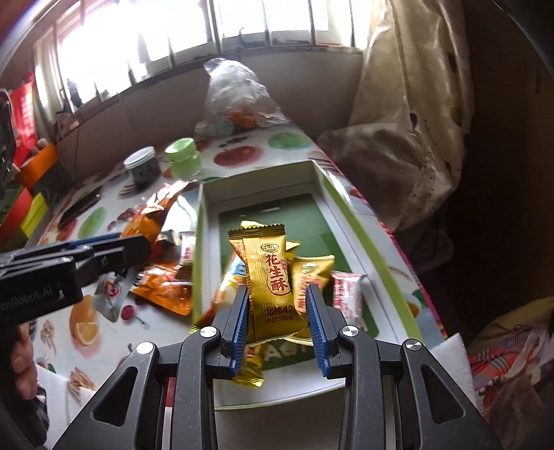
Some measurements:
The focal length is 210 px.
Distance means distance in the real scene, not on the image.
The vector from the spot at (x=334, y=189) to the spot at (x=166, y=92) has a length of 583 mm.
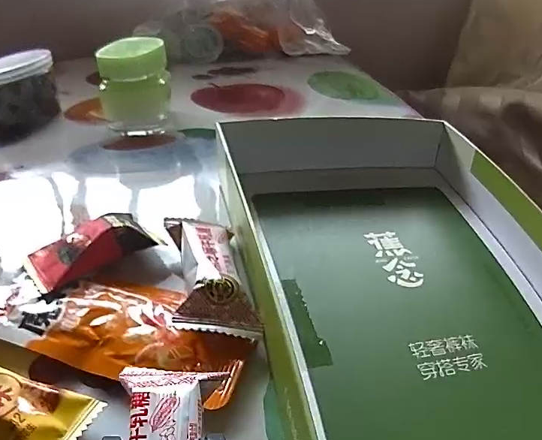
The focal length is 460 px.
The vector from the spot at (x=276, y=351) to the spot at (x=148, y=171) has a length of 174 mm.
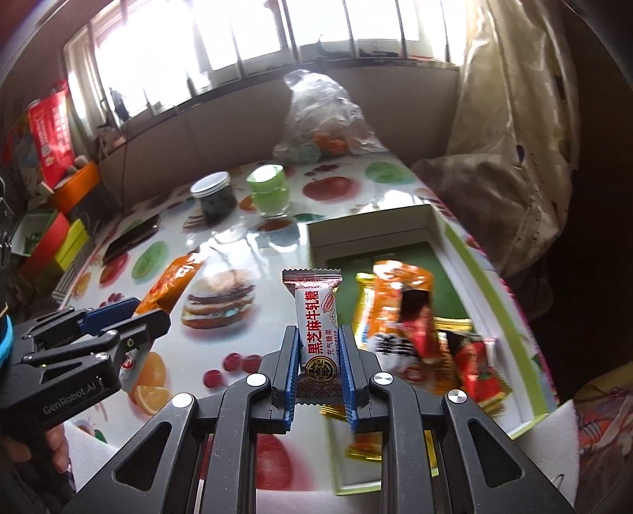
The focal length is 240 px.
The vector from the spot at (x=333, y=89) to the spot at (x=245, y=220) has a length of 290 mm.
